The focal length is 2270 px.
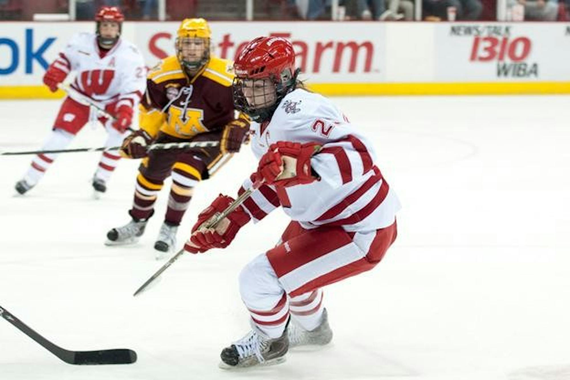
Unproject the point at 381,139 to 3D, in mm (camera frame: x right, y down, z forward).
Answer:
(673, -353, 15750)

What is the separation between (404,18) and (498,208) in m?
10.3

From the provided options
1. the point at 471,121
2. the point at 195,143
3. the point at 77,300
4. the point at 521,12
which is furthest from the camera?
the point at 521,12

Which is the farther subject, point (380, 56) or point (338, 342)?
point (380, 56)

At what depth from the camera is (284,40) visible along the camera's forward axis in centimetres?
582

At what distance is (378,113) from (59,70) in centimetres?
678

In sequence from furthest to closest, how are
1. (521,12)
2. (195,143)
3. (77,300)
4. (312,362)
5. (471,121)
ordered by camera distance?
1. (521,12)
2. (471,121)
3. (195,143)
4. (77,300)
5. (312,362)

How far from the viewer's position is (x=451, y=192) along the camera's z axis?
38.5 ft

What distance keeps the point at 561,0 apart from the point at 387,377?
16462 millimetres

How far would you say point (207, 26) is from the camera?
9039 mm

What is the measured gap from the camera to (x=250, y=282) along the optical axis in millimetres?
5672

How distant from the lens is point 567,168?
13.4 metres

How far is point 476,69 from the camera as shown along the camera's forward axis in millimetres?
21109

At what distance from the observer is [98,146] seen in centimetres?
1507

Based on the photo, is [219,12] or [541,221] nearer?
[541,221]

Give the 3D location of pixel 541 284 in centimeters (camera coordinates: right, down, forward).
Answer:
(90, 33, 793)

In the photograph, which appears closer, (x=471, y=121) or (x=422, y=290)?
(x=422, y=290)

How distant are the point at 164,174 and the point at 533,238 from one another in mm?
1603

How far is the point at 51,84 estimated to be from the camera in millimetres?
11766

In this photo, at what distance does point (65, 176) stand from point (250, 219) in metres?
6.92

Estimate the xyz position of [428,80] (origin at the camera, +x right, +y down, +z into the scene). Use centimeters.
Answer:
(133, -101, 2097)

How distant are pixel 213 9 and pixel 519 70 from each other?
3014mm

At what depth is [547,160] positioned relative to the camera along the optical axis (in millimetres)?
13906
